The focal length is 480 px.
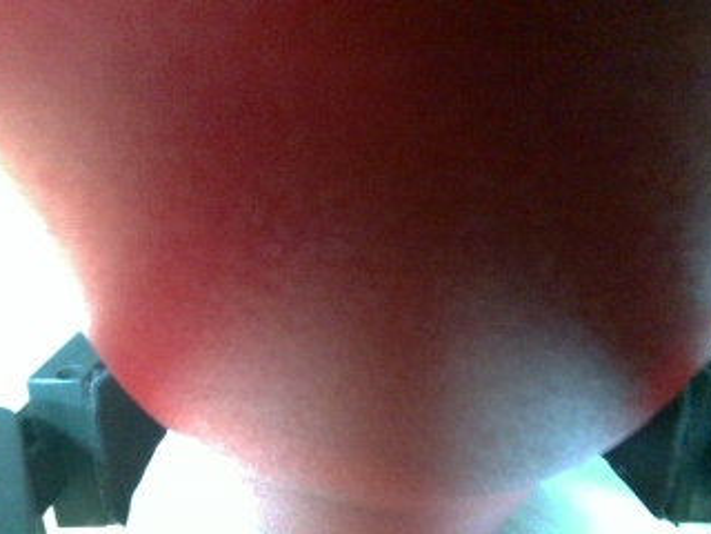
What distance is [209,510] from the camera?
0.432 ft

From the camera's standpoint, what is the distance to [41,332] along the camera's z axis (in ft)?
0.572

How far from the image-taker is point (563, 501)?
0.463ft

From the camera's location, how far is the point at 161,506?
5.20 inches

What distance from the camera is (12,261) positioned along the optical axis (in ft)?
0.656

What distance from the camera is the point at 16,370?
0.162 m
